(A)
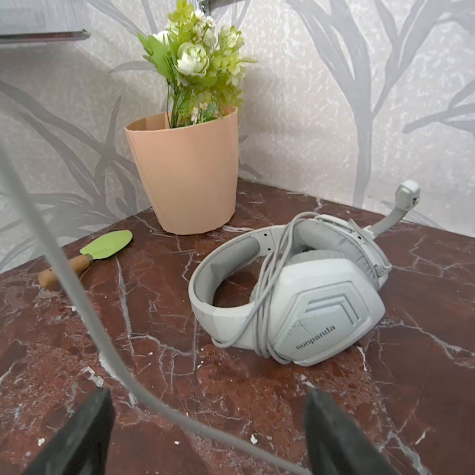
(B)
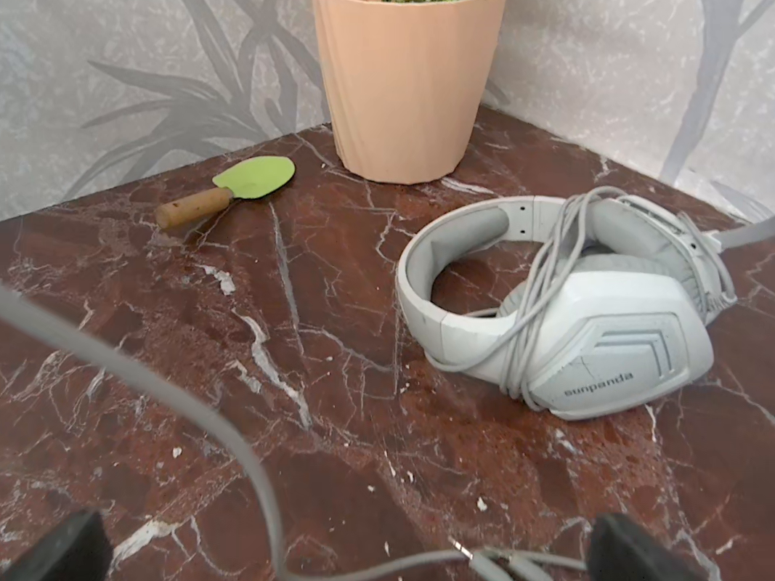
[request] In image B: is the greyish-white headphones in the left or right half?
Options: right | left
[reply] right
